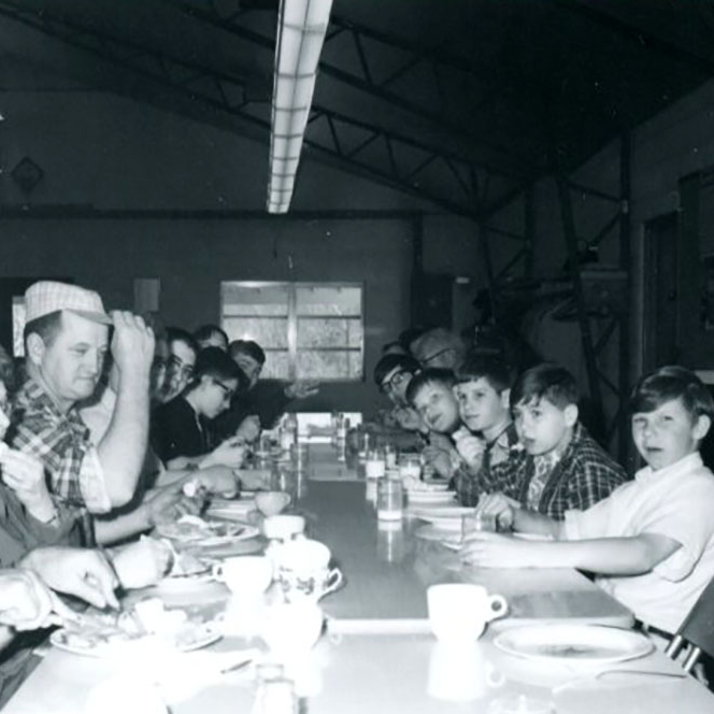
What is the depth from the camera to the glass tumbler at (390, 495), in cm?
343.9
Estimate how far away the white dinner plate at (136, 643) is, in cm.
182.6
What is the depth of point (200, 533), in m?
3.08
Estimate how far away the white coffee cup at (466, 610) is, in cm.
182.9
